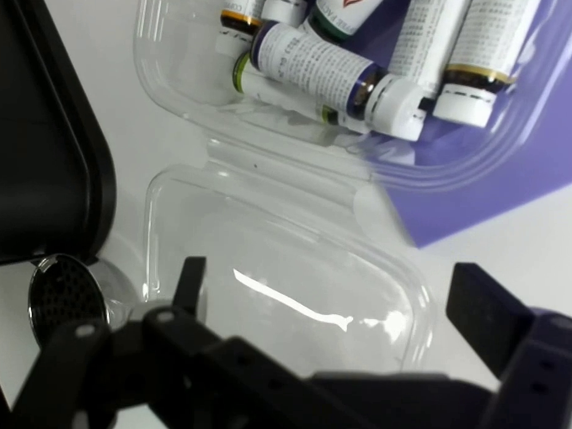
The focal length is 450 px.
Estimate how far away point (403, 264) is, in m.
0.230
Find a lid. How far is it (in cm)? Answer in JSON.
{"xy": [326, 303], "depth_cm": 25.5}
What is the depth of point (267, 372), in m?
0.089
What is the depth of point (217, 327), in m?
0.299
